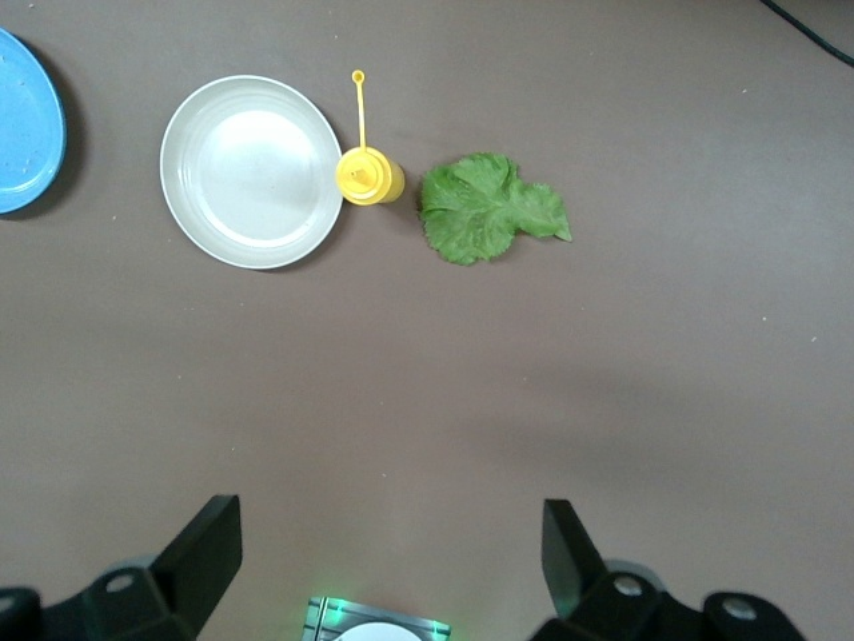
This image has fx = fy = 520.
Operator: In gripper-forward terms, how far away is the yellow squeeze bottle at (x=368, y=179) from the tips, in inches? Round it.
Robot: 11 inches.
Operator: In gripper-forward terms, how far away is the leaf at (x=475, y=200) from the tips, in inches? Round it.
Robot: 16 inches.
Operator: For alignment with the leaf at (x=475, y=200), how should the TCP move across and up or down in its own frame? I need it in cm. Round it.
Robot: Right 6 centimetres, up 14 centimetres.
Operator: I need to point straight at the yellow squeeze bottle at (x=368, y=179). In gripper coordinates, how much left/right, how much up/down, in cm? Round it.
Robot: Left 4 centimetres, up 15 centimetres.
